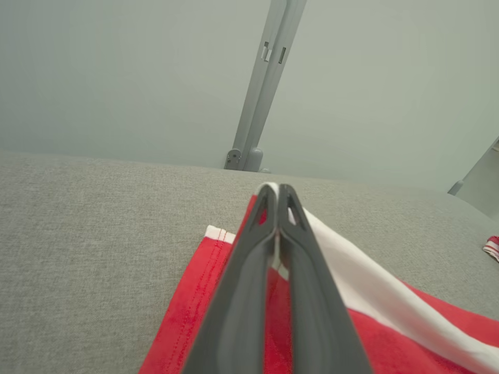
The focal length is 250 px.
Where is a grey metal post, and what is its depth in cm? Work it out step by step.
Pixel: (261, 88)
Opposite edges: (250, 80), (277, 87)
Size in pixels = sqrt((277 - 250)^2 + (87 - 80)^2) = 28 px
Actual size ≈ 6.9 cm
Distance from the camera = focal length * actual size / size in pixels = 250 * 6.9 / 28 = 61.6 cm
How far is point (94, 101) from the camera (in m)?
0.495
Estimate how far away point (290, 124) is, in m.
0.681
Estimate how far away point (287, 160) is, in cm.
75.5
